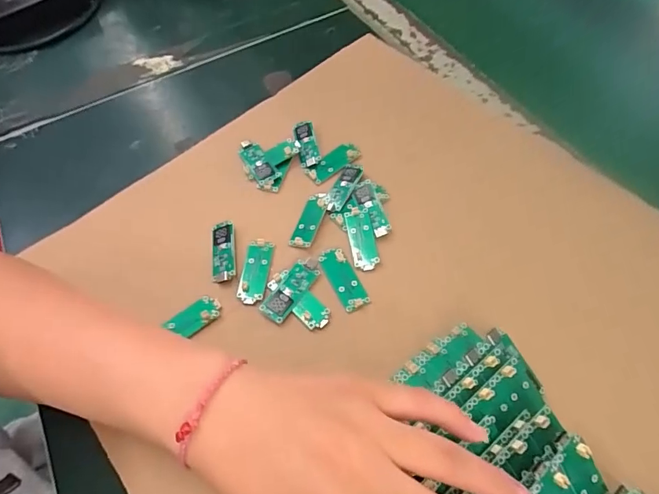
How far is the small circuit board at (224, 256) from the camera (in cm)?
32.5
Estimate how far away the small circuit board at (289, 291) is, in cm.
30.7
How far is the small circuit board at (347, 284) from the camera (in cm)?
31.1
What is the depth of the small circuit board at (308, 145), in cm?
37.0
